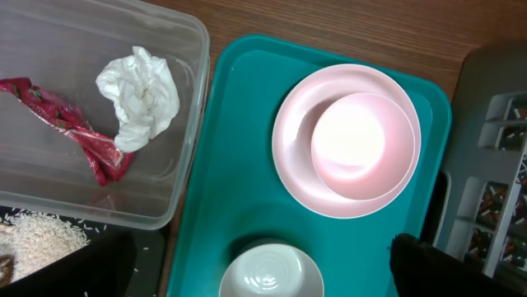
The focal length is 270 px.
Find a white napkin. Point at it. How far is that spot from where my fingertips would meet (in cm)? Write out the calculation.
Where the fingertips would meet: at (261, 244), depth ≈ 9.5 cm
White napkin: at (140, 91), depth ≈ 26.6 cm
Forward = object depth - fingertip depth = 26.6 - 9.5 = 17.1 cm
Right of the fingertips ≈ -12.3 cm
Down from the fingertips ≈ -9.1 cm
Distance = √(forward² + right² + down²) = √(17.1² + (-12.3)² + (-9.1)²) = 22.9 cm
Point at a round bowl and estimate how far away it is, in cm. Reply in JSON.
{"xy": [363, 140], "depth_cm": 34.0}
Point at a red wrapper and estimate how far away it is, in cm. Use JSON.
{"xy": [74, 132], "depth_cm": 27.4}
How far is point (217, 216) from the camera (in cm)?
33.6
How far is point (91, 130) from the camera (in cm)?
28.3
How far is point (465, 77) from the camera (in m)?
0.334
